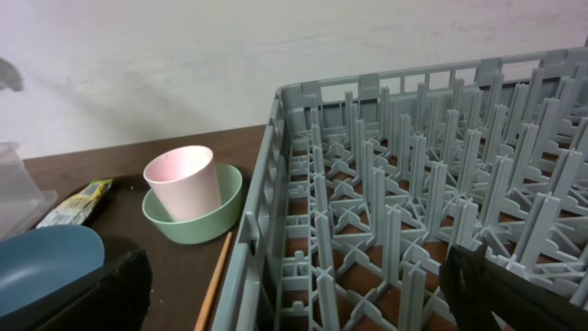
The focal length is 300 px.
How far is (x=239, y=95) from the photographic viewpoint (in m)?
0.594

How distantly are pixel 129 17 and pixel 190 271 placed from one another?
1.523 ft

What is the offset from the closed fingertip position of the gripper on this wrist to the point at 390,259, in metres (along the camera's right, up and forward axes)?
(0.084, -0.045, 0.154)

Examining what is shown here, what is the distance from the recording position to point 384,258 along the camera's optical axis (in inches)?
10.02

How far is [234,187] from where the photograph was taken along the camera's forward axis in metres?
0.374

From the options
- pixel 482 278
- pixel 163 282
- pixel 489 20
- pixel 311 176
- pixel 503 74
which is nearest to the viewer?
pixel 482 278

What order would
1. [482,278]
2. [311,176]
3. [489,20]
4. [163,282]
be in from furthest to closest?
[489,20] > [311,176] > [163,282] > [482,278]

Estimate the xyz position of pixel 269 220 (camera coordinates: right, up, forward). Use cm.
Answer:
(-1.9, -4.9, 26.1)

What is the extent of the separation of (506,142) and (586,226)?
6.60 inches

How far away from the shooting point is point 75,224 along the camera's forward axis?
1.127 feet

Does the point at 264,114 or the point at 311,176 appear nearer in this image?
the point at 311,176

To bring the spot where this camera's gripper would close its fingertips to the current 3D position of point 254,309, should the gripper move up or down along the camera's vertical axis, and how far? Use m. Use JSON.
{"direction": "down", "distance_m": 0.056}

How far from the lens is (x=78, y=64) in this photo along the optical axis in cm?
56.1

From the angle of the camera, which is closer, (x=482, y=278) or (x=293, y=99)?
(x=482, y=278)

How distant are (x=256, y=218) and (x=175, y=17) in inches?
18.06

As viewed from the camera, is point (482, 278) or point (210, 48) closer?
point (482, 278)

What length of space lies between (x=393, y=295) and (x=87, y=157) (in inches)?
25.29

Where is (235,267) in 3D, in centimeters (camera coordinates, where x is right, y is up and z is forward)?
(-3.4, -6.2, 18.1)

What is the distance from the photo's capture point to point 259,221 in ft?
0.787

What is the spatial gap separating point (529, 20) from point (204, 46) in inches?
23.11

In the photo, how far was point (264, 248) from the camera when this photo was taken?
0.765 feet

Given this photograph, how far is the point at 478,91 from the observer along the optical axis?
420 mm

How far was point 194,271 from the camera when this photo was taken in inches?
12.19

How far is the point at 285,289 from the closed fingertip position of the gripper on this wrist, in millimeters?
189

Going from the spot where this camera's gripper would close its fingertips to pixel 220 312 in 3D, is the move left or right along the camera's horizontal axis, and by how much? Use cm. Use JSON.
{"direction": "left", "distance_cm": 3.7}

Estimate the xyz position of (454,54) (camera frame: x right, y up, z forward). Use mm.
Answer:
(306, 205, 555)

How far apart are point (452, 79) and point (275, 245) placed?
0.401m
